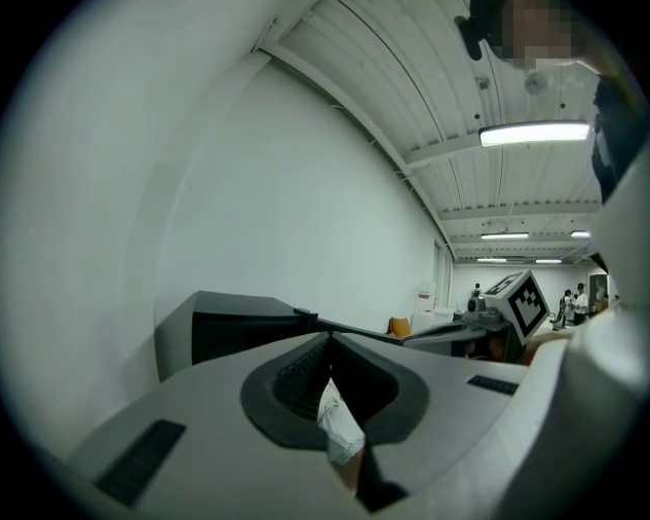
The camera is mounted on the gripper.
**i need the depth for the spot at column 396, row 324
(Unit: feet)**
5.3

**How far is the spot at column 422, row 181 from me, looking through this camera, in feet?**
6.8

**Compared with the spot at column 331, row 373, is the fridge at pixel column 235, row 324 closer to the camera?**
nope

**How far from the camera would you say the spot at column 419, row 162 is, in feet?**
5.1

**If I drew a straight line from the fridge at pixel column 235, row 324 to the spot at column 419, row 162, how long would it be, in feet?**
7.5

